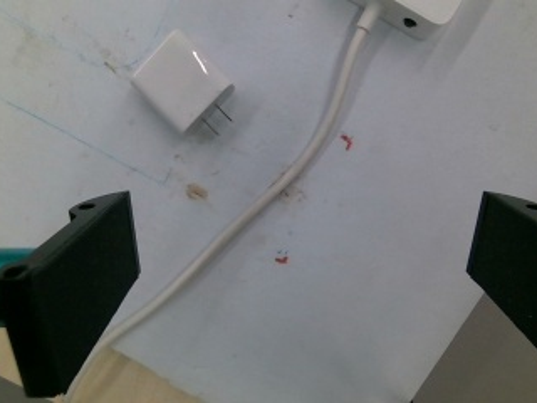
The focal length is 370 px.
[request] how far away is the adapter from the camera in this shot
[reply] About 22.7cm.
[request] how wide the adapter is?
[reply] About 5.0cm.
